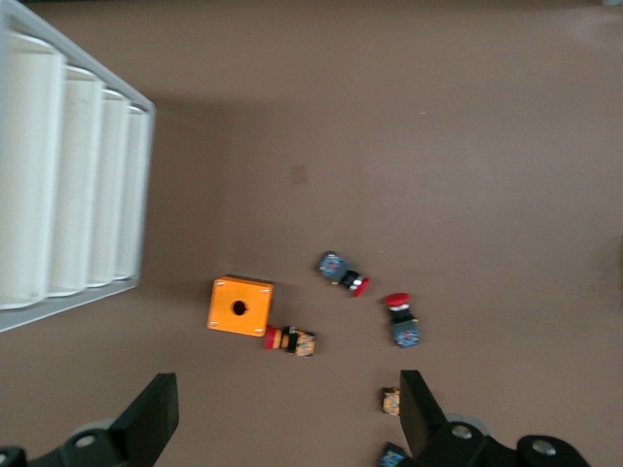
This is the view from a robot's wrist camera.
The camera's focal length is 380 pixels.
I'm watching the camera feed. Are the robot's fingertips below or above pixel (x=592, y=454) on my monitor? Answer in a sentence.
The robot's fingertips appear above pixel (x=592, y=454) in the photo.

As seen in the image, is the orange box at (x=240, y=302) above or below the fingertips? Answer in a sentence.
In the image, the orange box at (x=240, y=302) is above the fingertips.

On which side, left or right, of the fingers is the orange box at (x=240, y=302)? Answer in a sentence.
With the gripper as reference, the orange box at (x=240, y=302) sits to the left.

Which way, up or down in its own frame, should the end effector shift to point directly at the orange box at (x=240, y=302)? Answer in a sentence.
In the tool frame, the vertical direction toward the orange box at (x=240, y=302) is down.

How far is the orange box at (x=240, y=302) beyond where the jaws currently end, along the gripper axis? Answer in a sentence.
The axial distance from the jaws to the orange box at (x=240, y=302) is 0.368 m.

